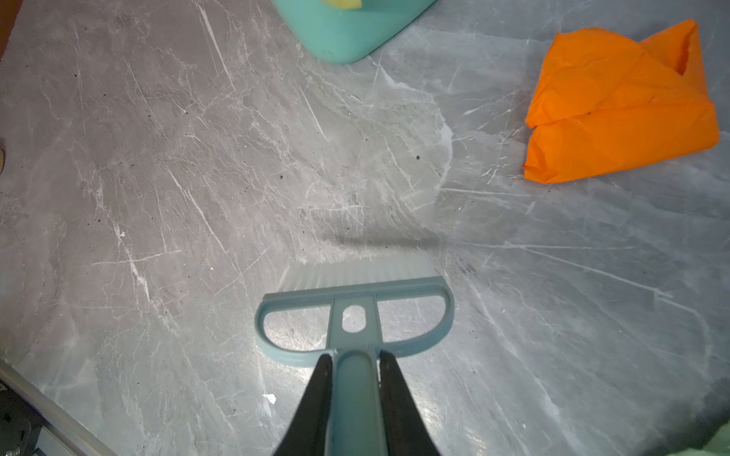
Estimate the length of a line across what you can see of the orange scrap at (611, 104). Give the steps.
Real size ≈ 9.1 cm
Opposite edges: (596, 27), (624, 169)
Size in pixels = sqrt((624 - 596)^2 + (169 - 27)^2) = 145 px
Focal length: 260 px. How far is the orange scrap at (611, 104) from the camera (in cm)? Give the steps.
Distance = focal length * real size / size in pixels = 260 * 9.1 / 145 = 16.3 cm
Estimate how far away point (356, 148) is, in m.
0.235
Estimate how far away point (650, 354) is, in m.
0.163
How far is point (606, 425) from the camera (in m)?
0.164
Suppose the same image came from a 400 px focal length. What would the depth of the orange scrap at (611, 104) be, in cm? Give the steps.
Distance = focal length * real size / size in pixels = 400 * 9.1 / 145 = 25.1 cm
